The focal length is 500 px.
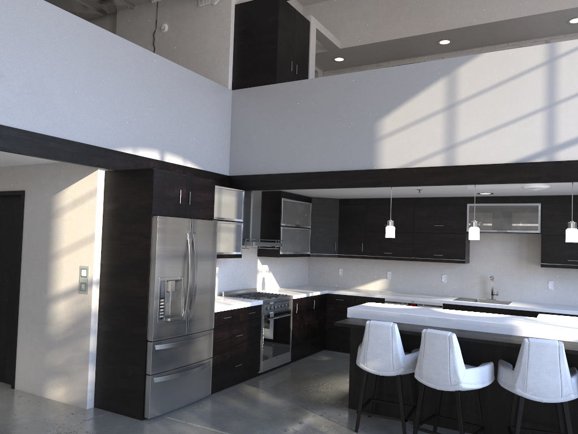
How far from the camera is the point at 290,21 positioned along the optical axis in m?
6.43

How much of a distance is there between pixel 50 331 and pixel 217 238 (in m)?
1.91

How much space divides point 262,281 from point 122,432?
334 cm

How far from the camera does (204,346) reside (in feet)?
16.2

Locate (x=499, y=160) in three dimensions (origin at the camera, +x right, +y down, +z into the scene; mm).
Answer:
(2018, -613, 4803)

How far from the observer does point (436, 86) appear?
5133 millimetres

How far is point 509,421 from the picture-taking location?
4129 millimetres

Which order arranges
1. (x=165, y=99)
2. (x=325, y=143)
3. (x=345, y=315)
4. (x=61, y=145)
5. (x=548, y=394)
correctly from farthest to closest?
(x=345, y=315) → (x=325, y=143) → (x=165, y=99) → (x=61, y=145) → (x=548, y=394)

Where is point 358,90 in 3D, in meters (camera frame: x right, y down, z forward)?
(0.77, -1.49, 5.55)

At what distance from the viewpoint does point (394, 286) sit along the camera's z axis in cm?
762

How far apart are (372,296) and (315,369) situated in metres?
1.44

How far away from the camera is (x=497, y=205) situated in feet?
21.8

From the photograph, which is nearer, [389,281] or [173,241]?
[173,241]

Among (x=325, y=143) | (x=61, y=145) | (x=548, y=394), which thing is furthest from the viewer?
(x=325, y=143)

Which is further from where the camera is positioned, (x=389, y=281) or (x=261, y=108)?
(x=389, y=281)

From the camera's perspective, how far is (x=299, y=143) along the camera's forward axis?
232 inches

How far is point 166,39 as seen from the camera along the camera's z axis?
22.9ft

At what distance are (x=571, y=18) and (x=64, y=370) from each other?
7.29m

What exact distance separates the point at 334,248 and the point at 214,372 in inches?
127

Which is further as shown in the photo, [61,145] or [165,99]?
[165,99]

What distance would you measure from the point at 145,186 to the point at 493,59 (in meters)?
3.53

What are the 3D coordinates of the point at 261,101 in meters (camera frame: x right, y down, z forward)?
(-0.34, -1.52, 6.18)

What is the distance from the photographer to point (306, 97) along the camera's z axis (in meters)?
5.87
